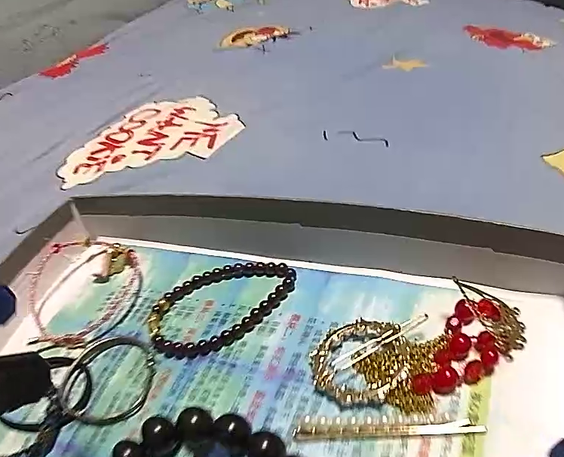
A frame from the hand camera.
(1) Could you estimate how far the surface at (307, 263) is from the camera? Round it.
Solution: It's 9 inches away.
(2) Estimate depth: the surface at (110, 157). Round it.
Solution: It's roughly 15 inches from the lens.
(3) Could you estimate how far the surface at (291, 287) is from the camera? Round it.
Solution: About 8 inches.
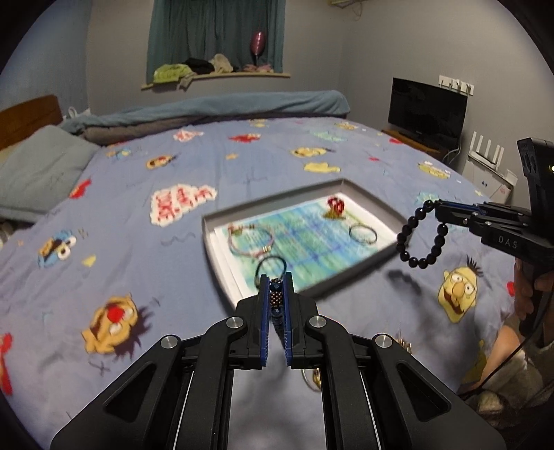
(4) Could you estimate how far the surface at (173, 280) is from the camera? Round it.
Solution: It's 10 inches away.
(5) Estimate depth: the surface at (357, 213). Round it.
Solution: It's roughly 15 inches from the lens.
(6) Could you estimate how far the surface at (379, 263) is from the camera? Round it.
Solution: About 11 inches.
